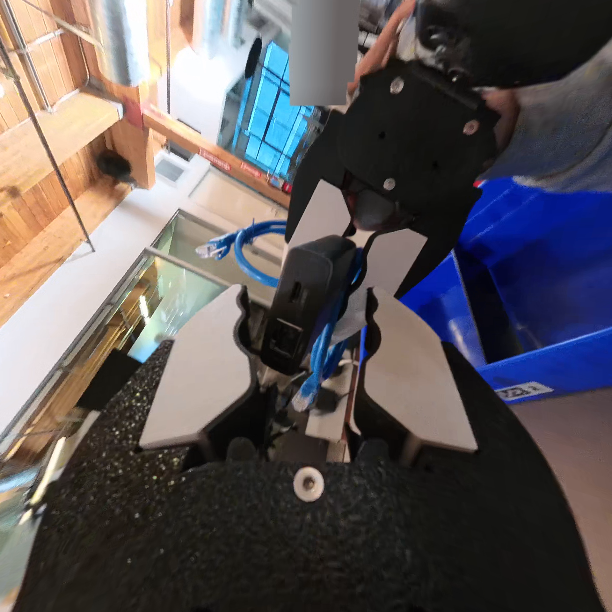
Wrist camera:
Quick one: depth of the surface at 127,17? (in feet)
6.6 ft
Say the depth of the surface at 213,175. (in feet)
16.3 ft
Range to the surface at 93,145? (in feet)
11.3 ft
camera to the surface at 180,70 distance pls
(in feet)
12.8 ft
